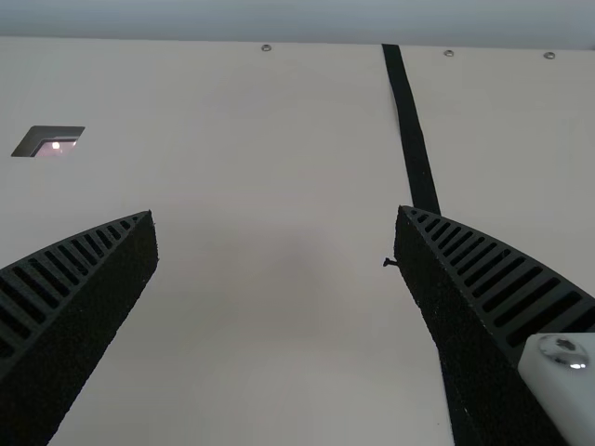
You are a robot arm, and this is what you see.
Out of the point at column 302, row 125 and the point at column 141, row 219, the one further from the camera is the point at column 302, row 125.
The depth of the point at column 422, row 133 exceeds that of the point at column 357, row 216 by 6.6 centimetres.
Judging by eye, the black strip at column 411, row 130 is 40.6 centimetres from the camera.
The actual distance between the point at column 422, row 133 and the black strip at column 411, row 130 is close to 1.2 centimetres.
Of the point at column 375, row 269 and the point at column 495, row 93, the more distant from the viewpoint is the point at column 495, row 93.
